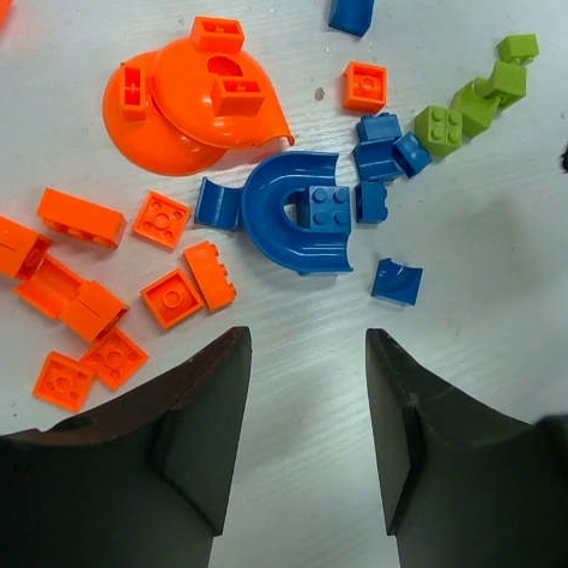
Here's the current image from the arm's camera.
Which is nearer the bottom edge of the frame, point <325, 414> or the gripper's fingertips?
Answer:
Point <325, 414> is closer to the bottom edge than the gripper's fingertips.
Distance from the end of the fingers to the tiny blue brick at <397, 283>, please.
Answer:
Looks like 2.1in.
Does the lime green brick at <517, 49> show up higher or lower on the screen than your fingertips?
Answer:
The lime green brick at <517, 49> is higher in the photo.
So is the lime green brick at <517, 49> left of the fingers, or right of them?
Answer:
Right, I think.
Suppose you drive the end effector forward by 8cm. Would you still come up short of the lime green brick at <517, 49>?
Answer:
Yep
